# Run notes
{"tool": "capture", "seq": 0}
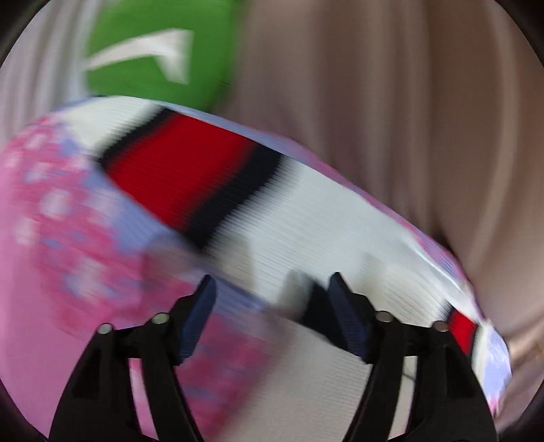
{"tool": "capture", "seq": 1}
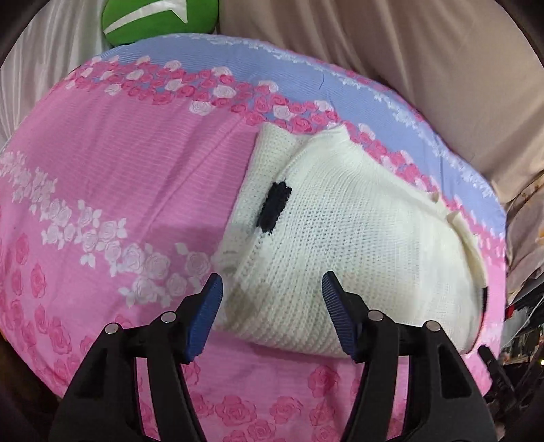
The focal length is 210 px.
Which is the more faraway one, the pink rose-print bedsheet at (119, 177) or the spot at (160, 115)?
spot at (160, 115)
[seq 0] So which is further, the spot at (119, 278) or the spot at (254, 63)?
spot at (254, 63)
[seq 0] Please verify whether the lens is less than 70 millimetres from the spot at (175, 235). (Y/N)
N
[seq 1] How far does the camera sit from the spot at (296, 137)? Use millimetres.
238
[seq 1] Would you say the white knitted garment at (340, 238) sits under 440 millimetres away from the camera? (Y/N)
Y
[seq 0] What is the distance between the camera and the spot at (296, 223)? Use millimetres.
190
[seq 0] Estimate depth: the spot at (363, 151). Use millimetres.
309
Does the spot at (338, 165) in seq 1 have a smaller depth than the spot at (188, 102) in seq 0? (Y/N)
Y
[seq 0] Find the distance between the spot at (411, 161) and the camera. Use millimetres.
293
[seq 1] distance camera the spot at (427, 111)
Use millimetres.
419
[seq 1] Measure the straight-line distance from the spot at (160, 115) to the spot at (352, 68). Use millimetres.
527
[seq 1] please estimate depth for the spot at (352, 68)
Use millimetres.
447
